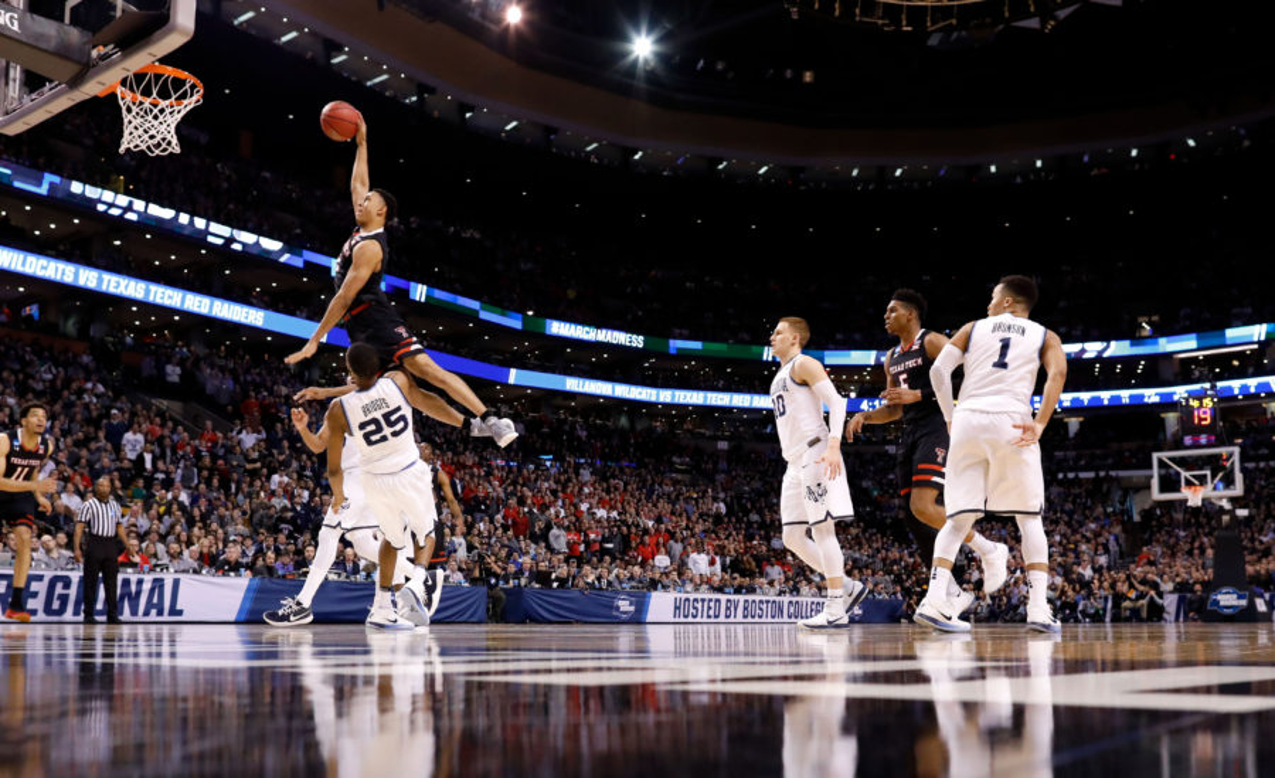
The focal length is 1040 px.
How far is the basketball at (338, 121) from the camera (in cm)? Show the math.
Edge pixels: (319, 121), (361, 121)
True size ≈ 29.2 cm
Size in pixels = 361 - 319 = 42 px
Depth = focal length · true size / size in pixels = 1040 · 29.2 / 42 = 723.0 cm
